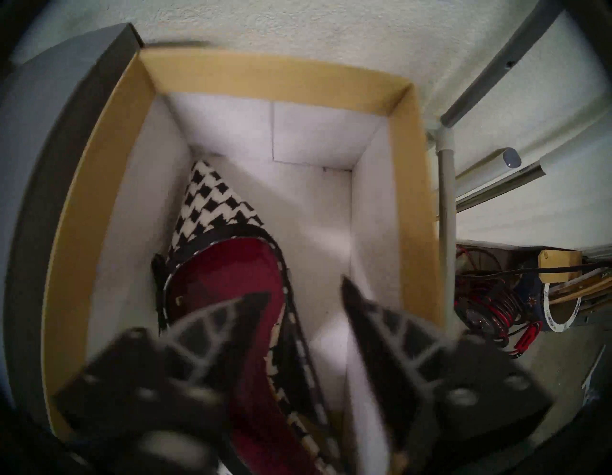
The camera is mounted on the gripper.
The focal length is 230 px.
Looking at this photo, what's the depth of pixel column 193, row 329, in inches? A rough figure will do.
3in
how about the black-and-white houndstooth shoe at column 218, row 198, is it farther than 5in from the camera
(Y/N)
Y
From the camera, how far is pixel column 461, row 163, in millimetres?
320mm
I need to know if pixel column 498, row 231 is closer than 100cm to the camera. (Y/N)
Y
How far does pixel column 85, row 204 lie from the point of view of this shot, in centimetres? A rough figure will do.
9cm
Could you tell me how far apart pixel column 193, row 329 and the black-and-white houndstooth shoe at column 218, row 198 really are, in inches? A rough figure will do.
4in
